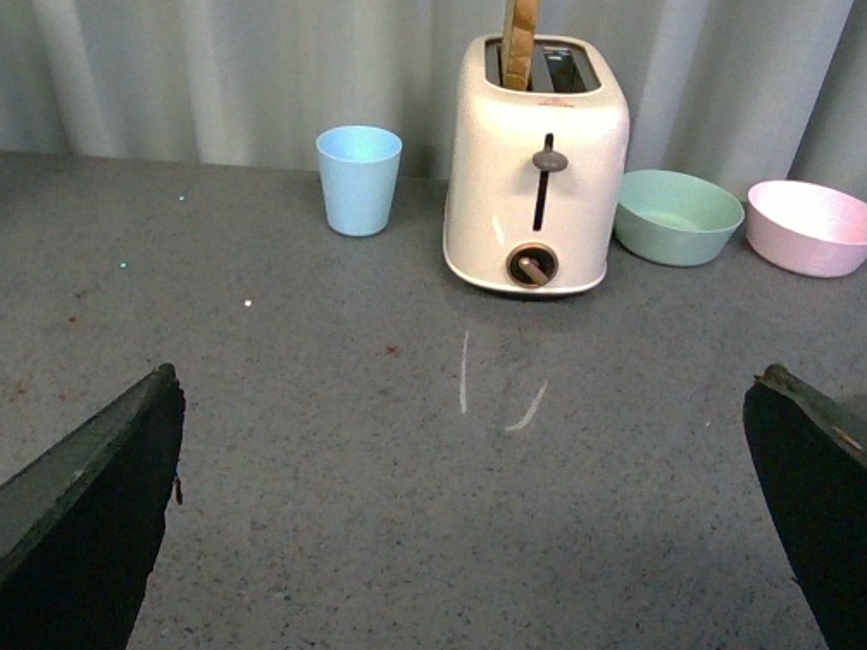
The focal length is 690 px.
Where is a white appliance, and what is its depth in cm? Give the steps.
Position in the image: (536, 157)
Edges: (454, 157), (621, 174)
Size in the image = √((621 − 454)² + (174 − 157)²) = 168 px
Physical size ≈ 12.3 cm
Depth = focal length × physical size / size in the image = 690 × 12.3 / 168 = 50.5 cm
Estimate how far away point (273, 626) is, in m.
0.33
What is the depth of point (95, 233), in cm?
64.4
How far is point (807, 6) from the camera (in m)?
0.61
